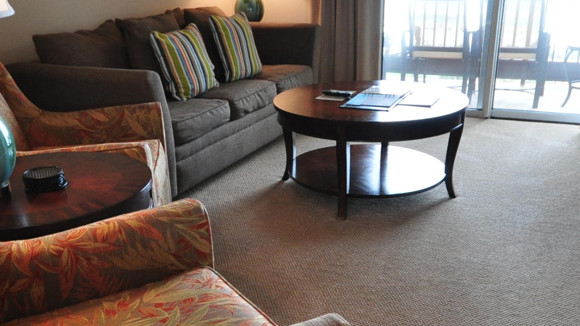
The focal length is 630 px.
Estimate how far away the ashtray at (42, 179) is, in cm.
173.6
